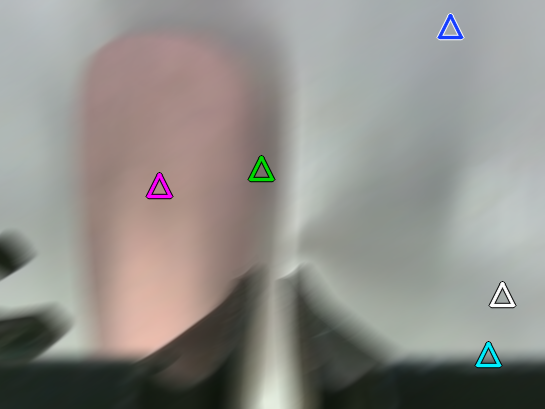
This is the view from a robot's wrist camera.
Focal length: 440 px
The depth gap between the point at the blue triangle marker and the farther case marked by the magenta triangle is 24mm.
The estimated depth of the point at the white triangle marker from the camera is 144mm.
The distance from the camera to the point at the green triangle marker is 166mm.
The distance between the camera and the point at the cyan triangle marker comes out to 150mm.
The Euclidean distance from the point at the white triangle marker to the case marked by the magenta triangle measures 125mm.
